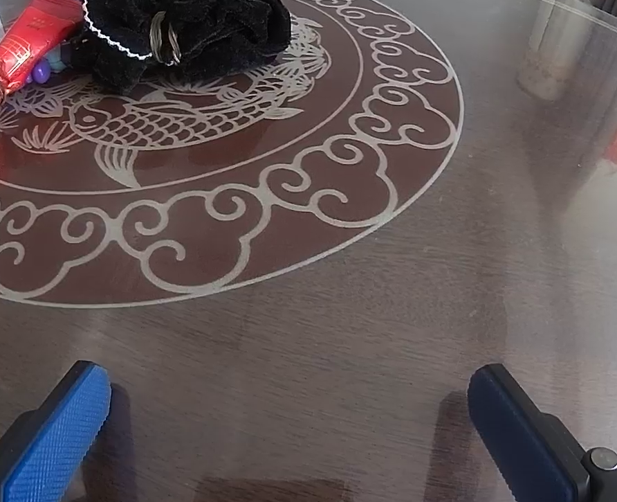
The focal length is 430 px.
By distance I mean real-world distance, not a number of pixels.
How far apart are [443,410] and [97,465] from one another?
0.323 ft

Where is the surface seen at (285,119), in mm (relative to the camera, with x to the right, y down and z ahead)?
(-10, -58, 181)

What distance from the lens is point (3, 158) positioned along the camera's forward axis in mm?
159

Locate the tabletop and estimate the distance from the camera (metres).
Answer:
(348, 252), 0.142 metres

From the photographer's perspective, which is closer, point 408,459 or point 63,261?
point 408,459

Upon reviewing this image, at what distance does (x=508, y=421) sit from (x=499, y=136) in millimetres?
147

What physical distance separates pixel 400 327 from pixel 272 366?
4.1 cm

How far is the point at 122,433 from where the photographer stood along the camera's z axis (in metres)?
0.102

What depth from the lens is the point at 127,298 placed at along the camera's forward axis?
0.126 metres

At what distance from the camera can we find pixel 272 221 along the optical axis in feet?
0.484

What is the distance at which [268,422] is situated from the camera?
0.354 feet

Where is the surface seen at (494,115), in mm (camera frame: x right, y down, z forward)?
(98, -69, 199)

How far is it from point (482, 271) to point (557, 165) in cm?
8.8

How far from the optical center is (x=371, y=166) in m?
0.167

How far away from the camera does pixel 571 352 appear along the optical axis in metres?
0.124

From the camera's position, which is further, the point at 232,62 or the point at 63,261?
the point at 232,62

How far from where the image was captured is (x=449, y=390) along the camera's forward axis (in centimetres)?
11.6

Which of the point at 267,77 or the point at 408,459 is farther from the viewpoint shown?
the point at 267,77
